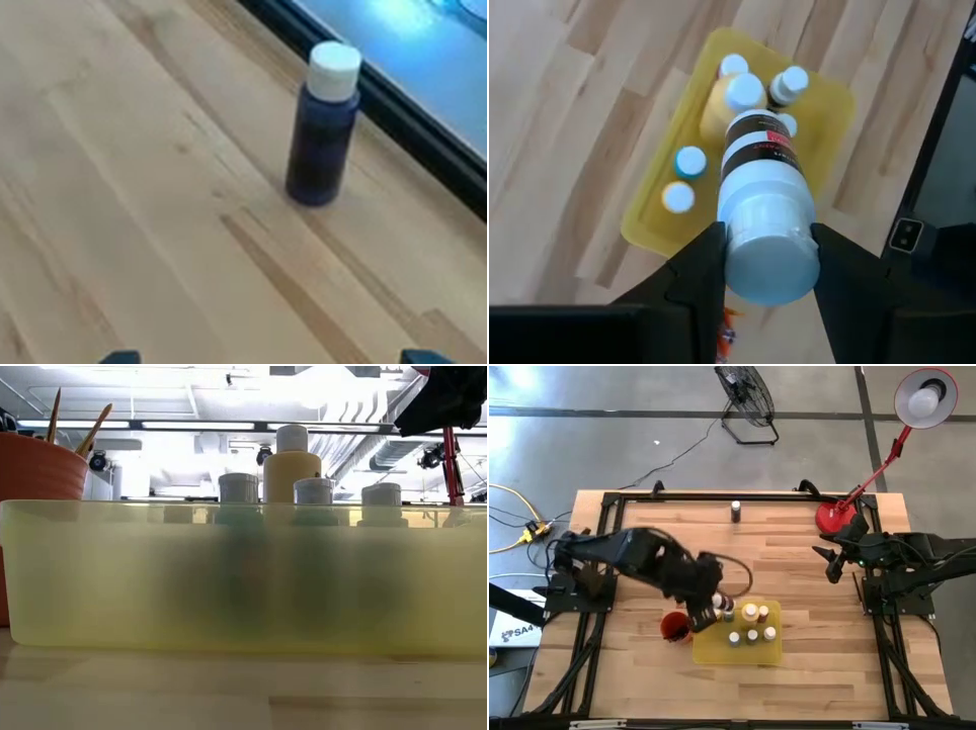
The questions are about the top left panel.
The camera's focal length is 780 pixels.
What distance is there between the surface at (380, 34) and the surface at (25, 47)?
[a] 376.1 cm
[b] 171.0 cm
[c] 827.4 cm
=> b
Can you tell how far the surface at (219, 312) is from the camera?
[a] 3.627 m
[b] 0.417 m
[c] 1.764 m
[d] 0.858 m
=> b
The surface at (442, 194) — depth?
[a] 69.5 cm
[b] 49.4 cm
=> b
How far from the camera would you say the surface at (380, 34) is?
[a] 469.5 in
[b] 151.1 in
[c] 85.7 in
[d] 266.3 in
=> c
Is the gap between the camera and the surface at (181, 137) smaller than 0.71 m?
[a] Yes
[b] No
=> a
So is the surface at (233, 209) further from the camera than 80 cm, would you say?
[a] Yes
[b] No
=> b
